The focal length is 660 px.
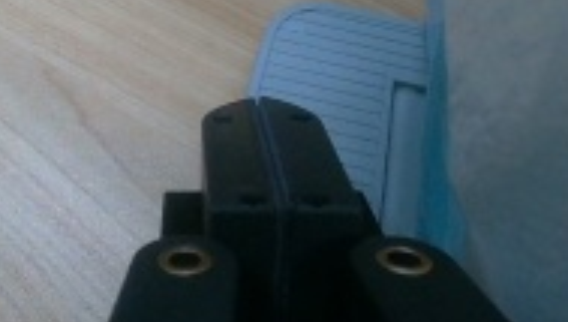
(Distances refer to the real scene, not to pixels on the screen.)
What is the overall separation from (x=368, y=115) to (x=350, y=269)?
75 millimetres

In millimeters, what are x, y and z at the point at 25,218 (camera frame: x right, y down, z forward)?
(-51, 11, 124)

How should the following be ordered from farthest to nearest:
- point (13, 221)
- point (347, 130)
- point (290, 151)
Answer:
1. point (347, 130)
2. point (13, 221)
3. point (290, 151)

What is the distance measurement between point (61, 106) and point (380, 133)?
7.0cm

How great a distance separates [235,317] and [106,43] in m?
0.105

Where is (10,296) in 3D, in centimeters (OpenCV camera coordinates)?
(-5.0, 2.5, 11.6)

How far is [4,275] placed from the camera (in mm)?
117

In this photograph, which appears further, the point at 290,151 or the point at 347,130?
the point at 347,130

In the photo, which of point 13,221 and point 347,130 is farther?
point 347,130

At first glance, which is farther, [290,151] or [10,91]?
[10,91]

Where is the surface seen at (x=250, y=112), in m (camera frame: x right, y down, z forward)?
(-0.006, -0.008, 0.107)

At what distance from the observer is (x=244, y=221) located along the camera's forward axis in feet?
0.258

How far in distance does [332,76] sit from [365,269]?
0.284ft

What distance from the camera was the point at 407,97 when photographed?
0.154 m

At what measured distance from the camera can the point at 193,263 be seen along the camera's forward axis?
0.245 ft

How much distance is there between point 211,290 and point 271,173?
0.023m

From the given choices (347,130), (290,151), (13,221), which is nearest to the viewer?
(290,151)

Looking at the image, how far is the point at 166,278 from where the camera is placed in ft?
0.226

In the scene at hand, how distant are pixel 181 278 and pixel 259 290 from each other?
1.4 centimetres

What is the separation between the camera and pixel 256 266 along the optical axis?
8.0 centimetres

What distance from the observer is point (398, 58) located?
16.2 centimetres

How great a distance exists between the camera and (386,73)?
0.158 metres

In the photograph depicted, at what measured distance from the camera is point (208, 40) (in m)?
0.161
